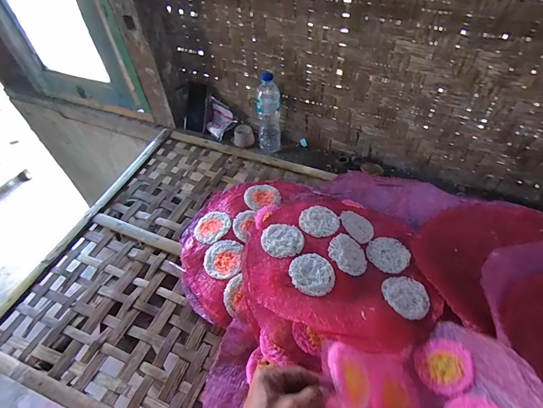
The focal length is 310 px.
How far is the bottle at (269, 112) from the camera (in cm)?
88.8
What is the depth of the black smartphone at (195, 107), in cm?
99.4
